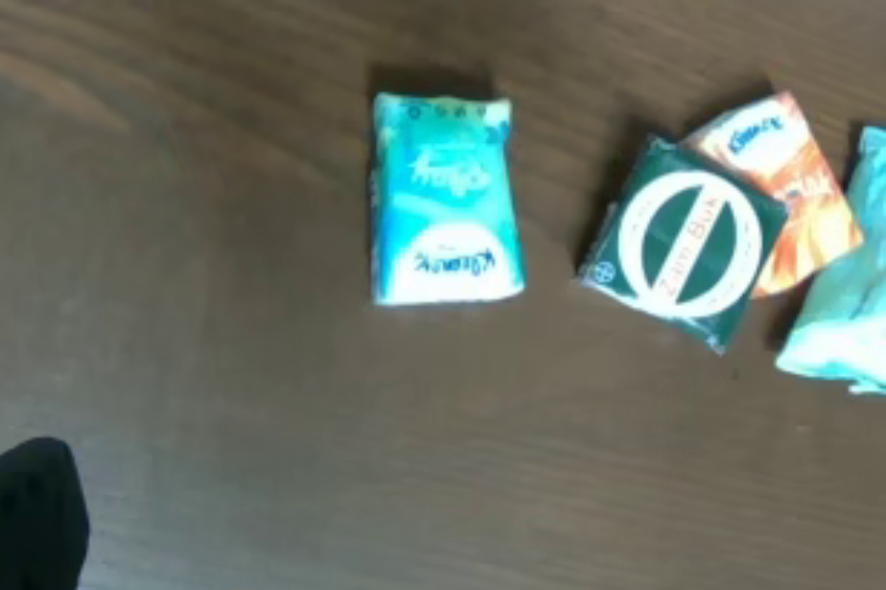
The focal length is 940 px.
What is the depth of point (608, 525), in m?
0.361
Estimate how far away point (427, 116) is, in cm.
33.7
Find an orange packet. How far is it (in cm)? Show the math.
Pixel: (760, 142)
Endpoints: (739, 110), (813, 273)
Size in pixels = √((813 - 739)² + (273 - 110)²) = 179 px
Physical size ≈ 7.3 cm
Depth = focal length × physical size / size in pixels = 940 × 7.3 / 179 = 38.3 cm
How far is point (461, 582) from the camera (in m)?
0.338
